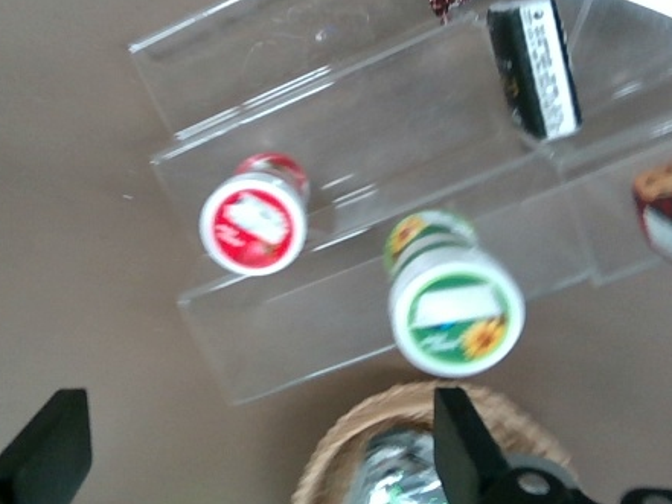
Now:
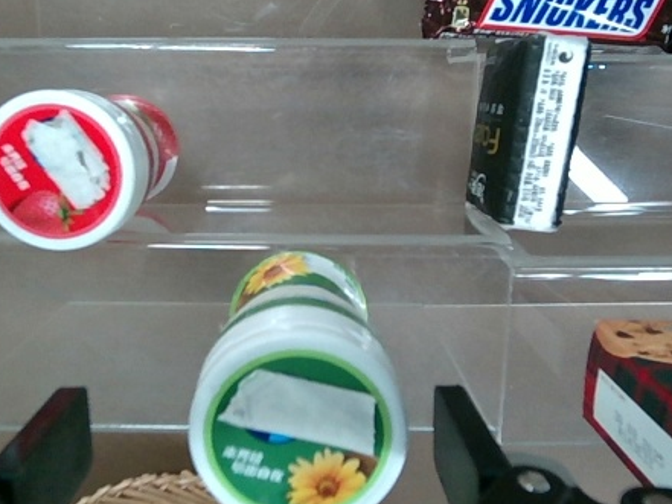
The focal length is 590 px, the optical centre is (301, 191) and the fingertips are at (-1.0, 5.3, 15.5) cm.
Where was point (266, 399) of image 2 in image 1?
[432, 308]
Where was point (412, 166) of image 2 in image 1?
[467, 116]
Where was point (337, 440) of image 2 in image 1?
[480, 314]
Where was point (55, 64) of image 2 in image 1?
[202, 154]
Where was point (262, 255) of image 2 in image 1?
[391, 223]
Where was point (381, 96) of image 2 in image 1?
[425, 80]
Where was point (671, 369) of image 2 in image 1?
out of view
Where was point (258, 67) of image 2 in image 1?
[332, 98]
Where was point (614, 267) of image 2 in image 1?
[630, 137]
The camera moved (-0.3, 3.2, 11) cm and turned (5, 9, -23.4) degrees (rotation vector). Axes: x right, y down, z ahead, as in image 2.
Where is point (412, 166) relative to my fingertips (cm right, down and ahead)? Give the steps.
In image 1: (467, 116)
Lens distortion: small
With the camera's turn undone = (467, 116) rotated by (-5, -9, 23.4) degrees = (378, 219)
Shift in y = 219 - 166 = 53 px
Pixels from centre = 219 - 191 = 28 px
Depth = (focal length * move down - pixels from centre * move ahead) / shift = (590 * 3.2 - 28 * 11) / 53 = (1888 - 308) / 53 = 1580 / 53 = 29.8 cm
Right of the camera = (x - centre x) * depth / focal length = (412 - 301) * 29.8 / 590 = 5.6 cm
Down from the camera = (y - centre y) * depth / focal length = (166 - 191) * 29.8 / 590 = -1.3 cm
Offset = (right, down, depth) - fingertips = (5.6, -1.3, 29.8) - (-1.0, 5.3, 15.5) = (6.6, -6.6, 14.3) cm
If I closed now, would that point be between the fingertips? no
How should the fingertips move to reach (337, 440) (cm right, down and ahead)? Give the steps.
In image 1: (480, 314)
Lens distortion: small
With the camera's turn undone = (480, 314) rotated by (-5, -9, 23.4) degrees = (315, 406)
Shift in y = 406 - 440 = -34 px
Pixels from centre = 406 - 191 = 215 px
Depth = (focal length * move down - pixels from centre * move ahead) / shift = (590 * 3.2 - 215 * 11) / (-34) = (1888 - 2365) / (-34) = -477 / (-34) = 14.0 cm
Right of the camera = (x - centre x) * depth / focal length = (337 - 301) * 14.0 / 590 = 0.9 cm
Down from the camera = (y - centre y) * depth / focal length = (440 - 191) * 14.0 / 590 = 5.9 cm
Offset = (right, down, depth) - fingertips = (0.9, 5.9, 14.0) - (-1.0, 5.3, 15.5) = (1.9, 0.6, -1.5) cm
If I closed now, would that point be between the fingertips? yes
